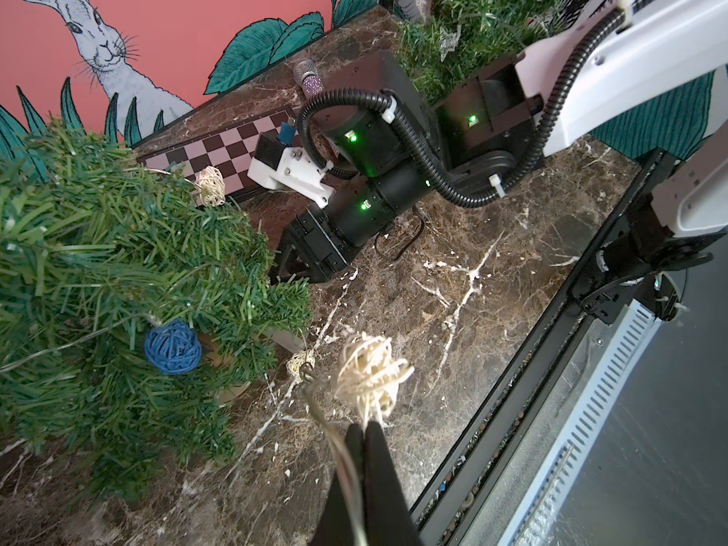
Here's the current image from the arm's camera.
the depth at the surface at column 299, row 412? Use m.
The camera is 0.404 metres from the surface at column 299, row 412.
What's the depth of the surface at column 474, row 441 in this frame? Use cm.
It's about 40.4 centimetres away.
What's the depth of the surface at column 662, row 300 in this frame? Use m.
I'd say 0.480 metres.
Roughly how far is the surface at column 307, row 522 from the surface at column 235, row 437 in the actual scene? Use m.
0.126 metres
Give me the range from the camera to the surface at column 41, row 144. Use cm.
About 18.4 centimetres.
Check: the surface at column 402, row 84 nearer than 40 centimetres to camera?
Yes
